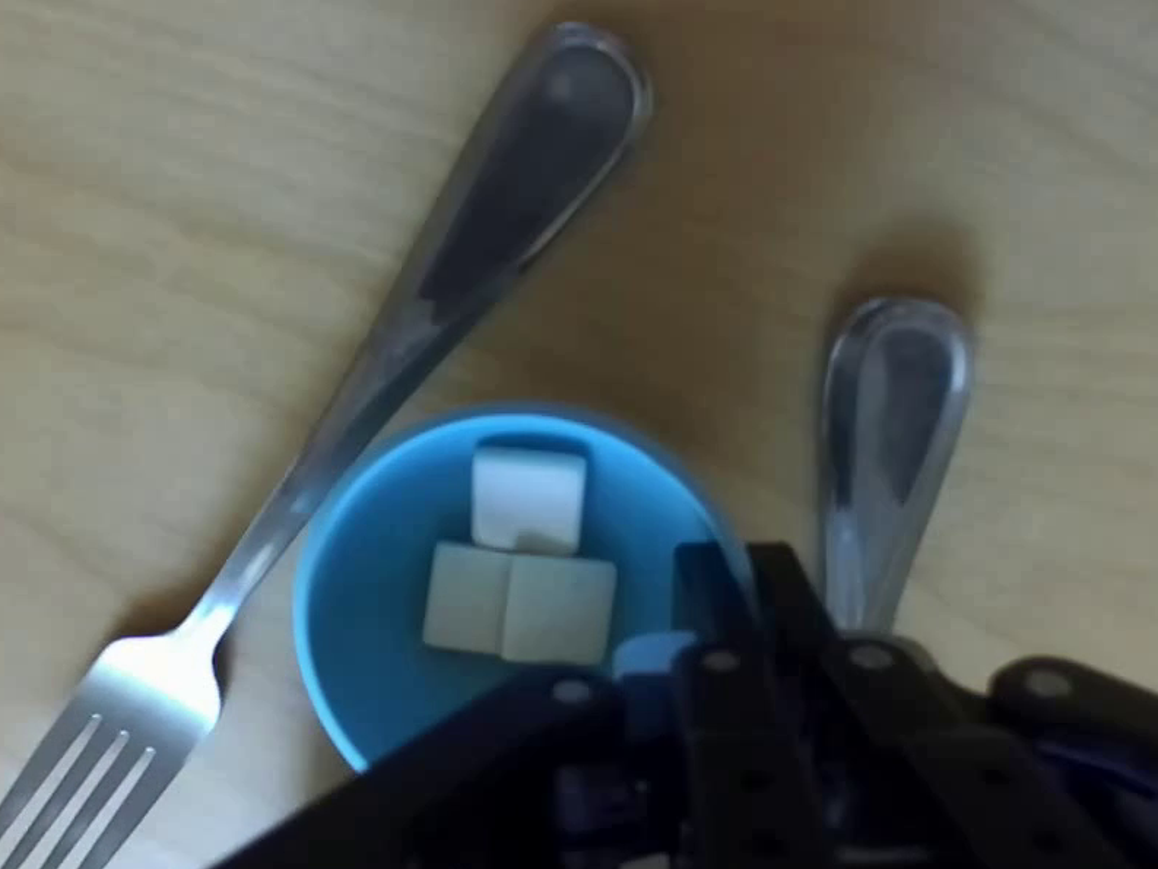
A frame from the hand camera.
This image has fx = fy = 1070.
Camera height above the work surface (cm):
19.2
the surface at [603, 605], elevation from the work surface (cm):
2.5
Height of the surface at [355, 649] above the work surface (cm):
3.6
